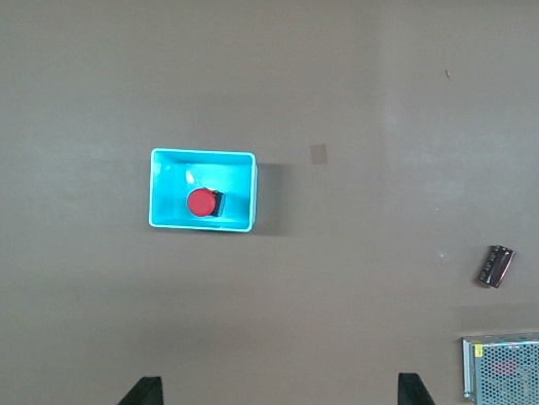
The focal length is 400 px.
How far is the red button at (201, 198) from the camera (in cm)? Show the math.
True size ≈ 3.7 cm
Edges: (201, 188), (201, 216)
Apparent size = 216 − 188 = 28 px
Depth = focal length × true size ÷ apparent size = 400 × 3.7 ÷ 28 = 52.9 cm
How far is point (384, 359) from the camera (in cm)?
62.2
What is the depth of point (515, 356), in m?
0.584
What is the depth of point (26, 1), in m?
0.605
